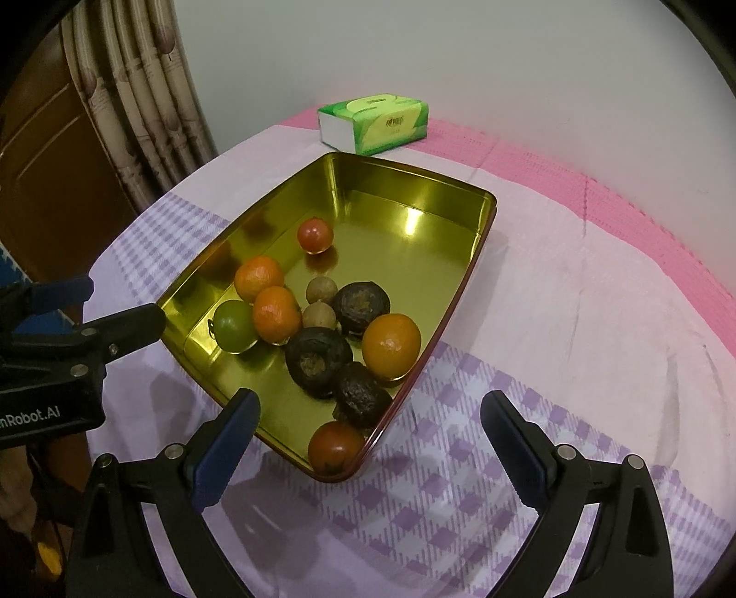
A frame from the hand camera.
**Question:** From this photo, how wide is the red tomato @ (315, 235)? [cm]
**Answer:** roughly 3 cm

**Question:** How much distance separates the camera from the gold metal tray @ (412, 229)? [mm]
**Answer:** Looks like 248 mm.

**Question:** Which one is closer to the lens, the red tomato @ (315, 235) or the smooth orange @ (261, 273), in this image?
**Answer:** The smooth orange is closest.

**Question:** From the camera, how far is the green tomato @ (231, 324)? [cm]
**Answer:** The green tomato @ (231, 324) sits about 17 cm away.

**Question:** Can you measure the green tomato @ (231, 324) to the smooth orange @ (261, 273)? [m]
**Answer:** Roughly 0.04 m in a straight line.

